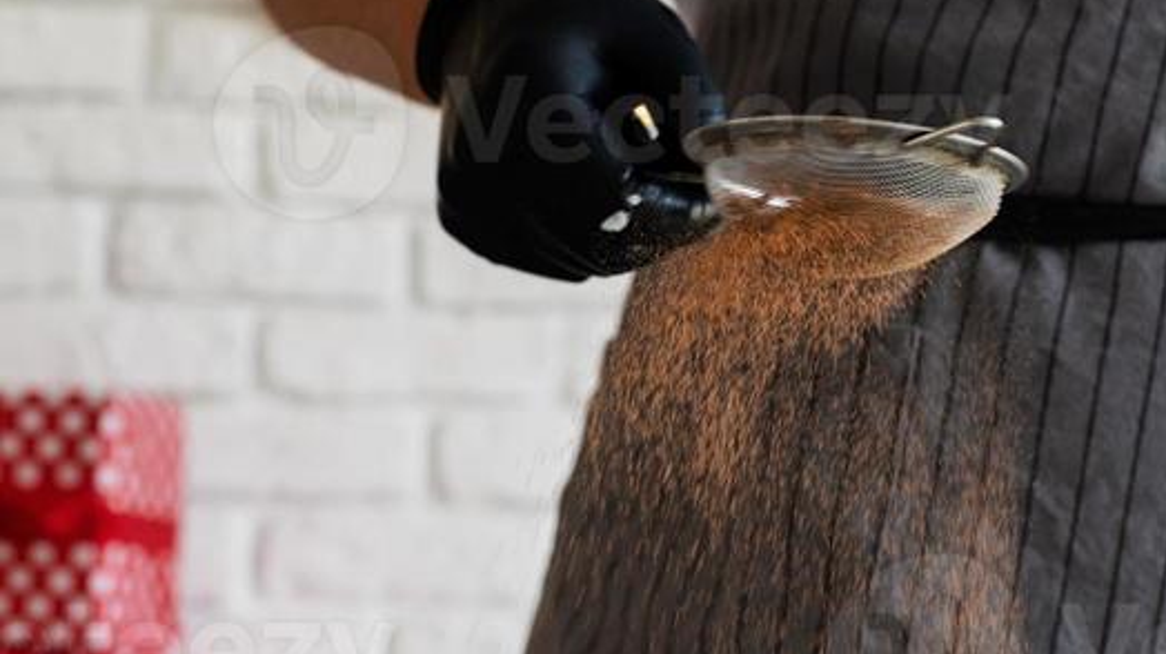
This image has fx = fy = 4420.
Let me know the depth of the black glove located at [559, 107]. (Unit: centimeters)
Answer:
150.1 centimeters.
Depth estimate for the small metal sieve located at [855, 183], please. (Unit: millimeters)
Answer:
1467 millimeters.
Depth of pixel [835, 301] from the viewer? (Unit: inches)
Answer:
63.9 inches.
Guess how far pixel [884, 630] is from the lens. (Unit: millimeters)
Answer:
1607 millimeters.
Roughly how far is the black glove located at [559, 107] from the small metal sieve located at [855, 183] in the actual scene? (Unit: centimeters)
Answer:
11.0 centimeters.
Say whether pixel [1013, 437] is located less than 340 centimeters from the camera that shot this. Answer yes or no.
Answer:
Yes.
